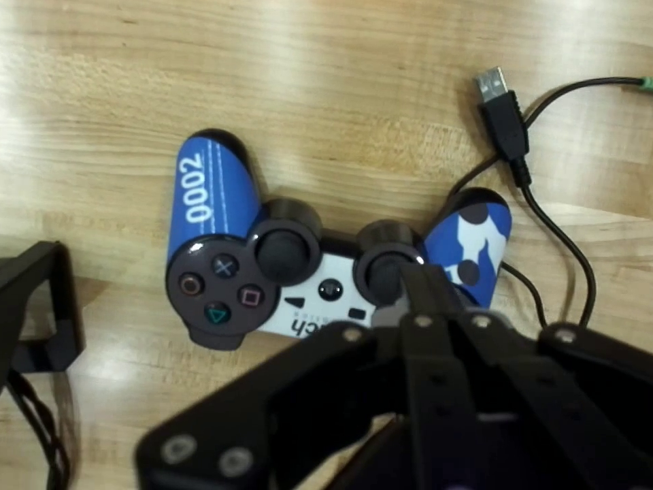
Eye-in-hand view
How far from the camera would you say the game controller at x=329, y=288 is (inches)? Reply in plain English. From the lens, the game controller at x=329, y=288 is about 8.4 inches away.
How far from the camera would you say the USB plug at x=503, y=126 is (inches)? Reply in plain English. In this image, the depth of the USB plug at x=503, y=126 is roughly 8.8 inches.
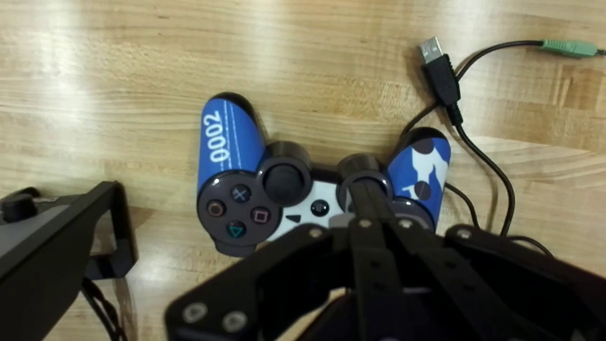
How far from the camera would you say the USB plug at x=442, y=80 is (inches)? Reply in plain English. From the lens, the USB plug at x=442, y=80 is about 8.4 inches away.
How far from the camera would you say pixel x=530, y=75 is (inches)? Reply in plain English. In this image, the depth of pixel x=530, y=75 is roughly 9.0 inches.
